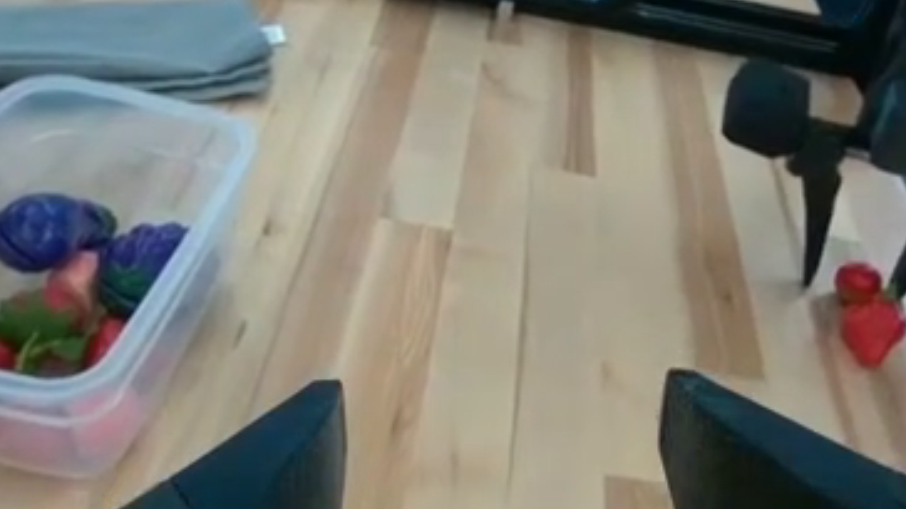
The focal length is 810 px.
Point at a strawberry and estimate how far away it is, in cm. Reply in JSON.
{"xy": [872, 321], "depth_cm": 43.6}
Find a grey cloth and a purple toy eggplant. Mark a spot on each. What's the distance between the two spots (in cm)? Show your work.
Grey cloth: at (177, 48), depth: about 55.0 cm
Purple toy eggplant: at (137, 254), depth: about 35.8 cm
Offset across the image: about 15.1 cm
Depth offset = 55.0 - 35.8 = 19.2 cm
Straight-line distance = sqrt(offset across the image^2 + depth offset^2) = sqrt(15.1^2 + 19.2^2) = 24.4 cm
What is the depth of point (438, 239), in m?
0.468
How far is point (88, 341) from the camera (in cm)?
35.0
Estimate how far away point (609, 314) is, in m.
0.445
